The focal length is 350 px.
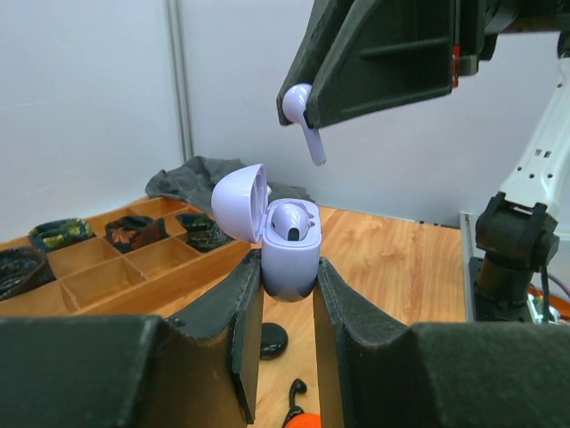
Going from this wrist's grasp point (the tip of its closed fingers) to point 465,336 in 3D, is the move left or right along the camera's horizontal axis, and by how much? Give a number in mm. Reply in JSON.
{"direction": "right", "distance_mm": 17}

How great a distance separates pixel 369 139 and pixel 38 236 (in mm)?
663

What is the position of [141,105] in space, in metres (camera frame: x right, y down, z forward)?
(-0.355, -0.265, 0.822)

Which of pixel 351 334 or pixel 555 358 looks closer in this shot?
pixel 555 358

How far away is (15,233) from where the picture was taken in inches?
24.05

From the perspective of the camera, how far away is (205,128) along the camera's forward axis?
0.952 meters

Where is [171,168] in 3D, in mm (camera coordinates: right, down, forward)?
(-329, -135, 960)

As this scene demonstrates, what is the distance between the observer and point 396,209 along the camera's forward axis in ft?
2.741

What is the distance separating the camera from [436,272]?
0.568 m

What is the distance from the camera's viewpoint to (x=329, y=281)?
4.31 inches

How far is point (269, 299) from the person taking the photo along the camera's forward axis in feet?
1.645

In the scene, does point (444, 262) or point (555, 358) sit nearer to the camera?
point (555, 358)

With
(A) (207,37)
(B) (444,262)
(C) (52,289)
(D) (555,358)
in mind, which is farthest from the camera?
(A) (207,37)

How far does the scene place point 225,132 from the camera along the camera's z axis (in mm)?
931

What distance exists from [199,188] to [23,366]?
755mm

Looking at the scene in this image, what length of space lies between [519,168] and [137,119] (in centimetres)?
77.7

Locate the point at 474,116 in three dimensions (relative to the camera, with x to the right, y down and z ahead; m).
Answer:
(0.373, -0.205, 0.701)

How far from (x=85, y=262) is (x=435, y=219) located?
71.8 cm

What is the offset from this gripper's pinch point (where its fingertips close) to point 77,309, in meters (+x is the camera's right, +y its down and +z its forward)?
(-0.249, 0.090, 0.253)

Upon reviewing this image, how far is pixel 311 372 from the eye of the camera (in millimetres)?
385

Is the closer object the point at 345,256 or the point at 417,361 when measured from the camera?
the point at 417,361

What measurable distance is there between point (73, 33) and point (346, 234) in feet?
2.100

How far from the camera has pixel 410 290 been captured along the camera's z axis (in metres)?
0.524

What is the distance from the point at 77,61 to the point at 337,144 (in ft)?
1.846

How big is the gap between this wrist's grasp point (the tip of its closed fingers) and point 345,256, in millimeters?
472

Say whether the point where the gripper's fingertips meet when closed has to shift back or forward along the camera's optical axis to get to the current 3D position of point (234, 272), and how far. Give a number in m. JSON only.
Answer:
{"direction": "back", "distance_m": 0.032}

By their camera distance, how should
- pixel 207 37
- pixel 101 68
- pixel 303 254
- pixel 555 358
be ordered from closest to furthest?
pixel 555 358, pixel 303 254, pixel 101 68, pixel 207 37
